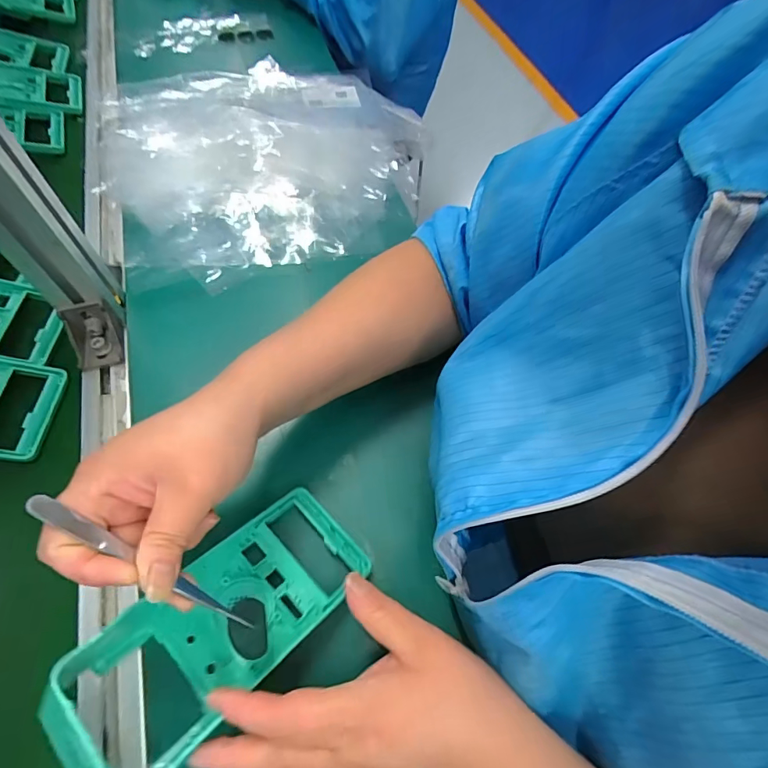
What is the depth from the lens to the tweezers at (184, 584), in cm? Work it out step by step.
Edge pixels: (25, 504), (251, 623)
Real size across the view ≈ 12.7 cm
Apparent size = √((251 - 25)² + (623 - 504)²) = 255 px
Focal length ≈ 440 px
Depth = focal length · real size / apparent size = 440 · 12.7 / 255 = 21.9 cm
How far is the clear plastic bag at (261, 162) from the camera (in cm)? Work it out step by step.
Edge pixels: (103, 176), (419, 176)
Real size across the view ≈ 36.4 cm
Apparent size = 419 - 103 = 316 px
Depth = focal length · real size / apparent size = 440 · 36.4 / 316 = 50.7 cm
